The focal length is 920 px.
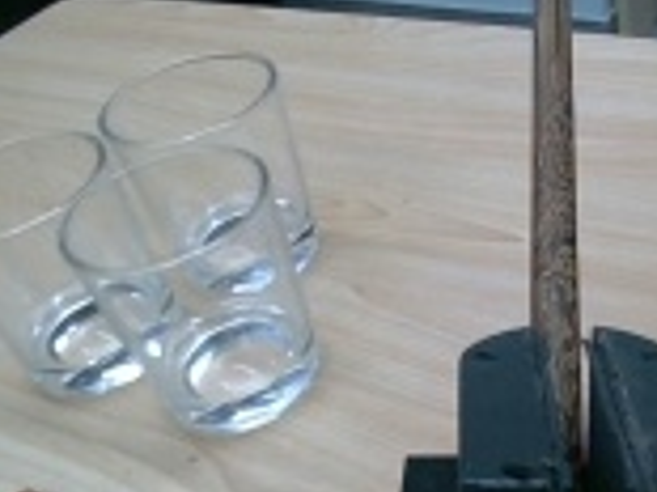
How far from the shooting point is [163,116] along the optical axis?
41.6 centimetres

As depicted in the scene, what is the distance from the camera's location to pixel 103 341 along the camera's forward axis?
0.390 meters

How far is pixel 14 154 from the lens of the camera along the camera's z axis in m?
0.400

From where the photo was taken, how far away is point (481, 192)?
17.07 inches

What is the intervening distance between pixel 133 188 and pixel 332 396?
0.108 m

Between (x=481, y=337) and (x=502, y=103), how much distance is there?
178 mm

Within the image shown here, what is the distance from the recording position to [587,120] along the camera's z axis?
1.511 ft

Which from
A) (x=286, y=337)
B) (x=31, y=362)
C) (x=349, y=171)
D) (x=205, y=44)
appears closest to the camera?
(x=286, y=337)

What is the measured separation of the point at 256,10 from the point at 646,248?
1.263 feet

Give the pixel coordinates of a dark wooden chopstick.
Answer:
(557, 95)

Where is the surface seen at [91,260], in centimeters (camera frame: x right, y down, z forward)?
(-7.9, 0.6, 33.4)

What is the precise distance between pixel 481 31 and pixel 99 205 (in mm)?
296

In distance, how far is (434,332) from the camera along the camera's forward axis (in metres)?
0.367

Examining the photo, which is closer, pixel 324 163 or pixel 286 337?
pixel 286 337

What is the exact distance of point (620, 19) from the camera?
1.648 m

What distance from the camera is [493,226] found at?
41.1 cm

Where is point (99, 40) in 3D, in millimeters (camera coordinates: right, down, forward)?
(-154, -141, 696)

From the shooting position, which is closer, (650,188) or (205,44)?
(650,188)
